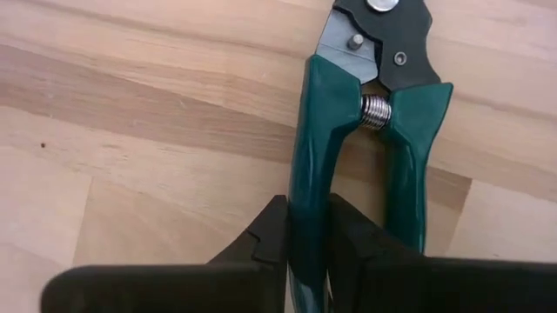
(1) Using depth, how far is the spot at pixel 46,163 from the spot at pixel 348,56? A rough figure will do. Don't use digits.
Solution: Fourteen centimetres.
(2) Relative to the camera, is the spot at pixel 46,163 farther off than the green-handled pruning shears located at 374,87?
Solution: Yes.
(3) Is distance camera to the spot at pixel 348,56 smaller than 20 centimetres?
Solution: Yes.
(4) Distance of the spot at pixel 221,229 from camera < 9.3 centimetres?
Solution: No.
